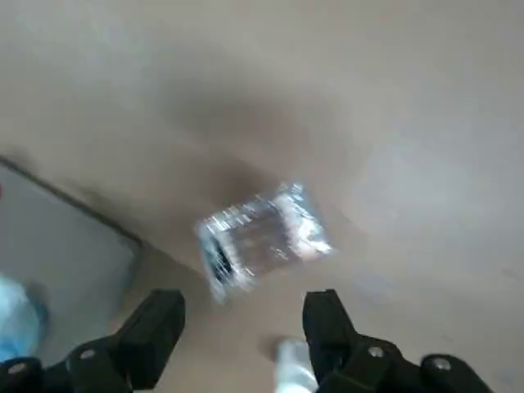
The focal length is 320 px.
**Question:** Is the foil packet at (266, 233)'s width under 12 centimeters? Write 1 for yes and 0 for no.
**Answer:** 1

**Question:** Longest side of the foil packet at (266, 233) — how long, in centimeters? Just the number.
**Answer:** 11.4

